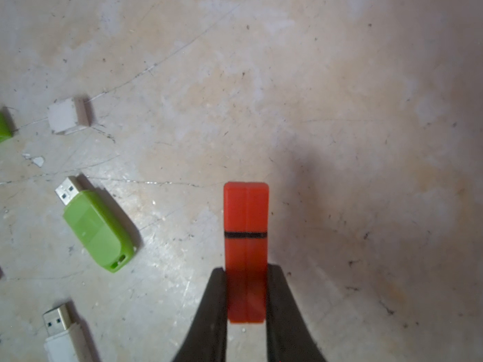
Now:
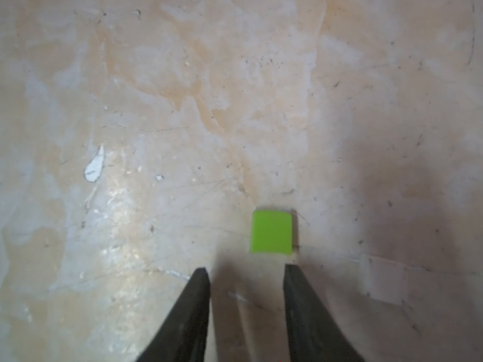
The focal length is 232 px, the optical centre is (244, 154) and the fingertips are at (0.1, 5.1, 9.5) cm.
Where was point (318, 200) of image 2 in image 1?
[17, 89]
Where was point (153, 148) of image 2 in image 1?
out of view
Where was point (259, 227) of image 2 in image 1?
out of view
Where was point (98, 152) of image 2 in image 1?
out of view
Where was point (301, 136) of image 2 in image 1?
out of view
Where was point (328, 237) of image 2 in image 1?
[33, 111]
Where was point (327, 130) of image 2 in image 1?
[3, 31]
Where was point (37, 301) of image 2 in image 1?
out of view
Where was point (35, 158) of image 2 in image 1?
out of view
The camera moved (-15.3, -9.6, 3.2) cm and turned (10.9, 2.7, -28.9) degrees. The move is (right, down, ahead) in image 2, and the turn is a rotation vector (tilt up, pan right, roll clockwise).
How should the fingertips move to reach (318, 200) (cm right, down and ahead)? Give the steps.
In image 1: (17, 89)
Lens distortion: small
With the camera's turn undone = (17, 89) rotated by (-10.9, -2.7, 28.9) degrees = (62, 32)
Parallax in x = 62 − 318 = -256 px
Pixels from centre = 62 − 244 = -182 px
Depth = (focal length × move right − pixels from centre × move ahead) ÷ parallax = (232 × (-15.3) − (-182) × 3.2) ÷ (-256) = (-3549.6 − (-582.4)) ÷ (-256) = -2967.2 ÷ (-256) = 11.6 cm
Right of the camera = (x − centre x) × depth ÷ focal length = (318 − 244) × 11.6 ÷ 232 = 3.7 cm
Down from the camera = (y − centre y) × depth ÷ focal length = (200 − 154) × 11.6 ÷ 232 = 2.3 cm
From the fingertips = (right, down, depth) − fingertips = (3.7, 2.3, 11.6) − (0.1, 5.1, 9.5) = (3.6, -2.8, 2.1) cm
Between the fingers? no
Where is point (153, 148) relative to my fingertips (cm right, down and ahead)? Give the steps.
In image 1: out of view, so can't triangulate
Estimated depth ≈ 11.8 cm
Right of the camera = (x − centre x) × depth ÷ focal length = (153 − 244) × 11.8 ÷ 232 = -4.6 cm
Down from the camera = (y − centre y) × depth ÷ focal length = (148 − 154) × 11.8 ÷ 232 = -0.3 cm
From the fingertips = (right, down, depth) − fingertips = (-4.6, -0.3, 11.8) − (0.1, 5.1, 9.5) = (-4.7, -5.4, 2.3) cm
Between the fingers? no
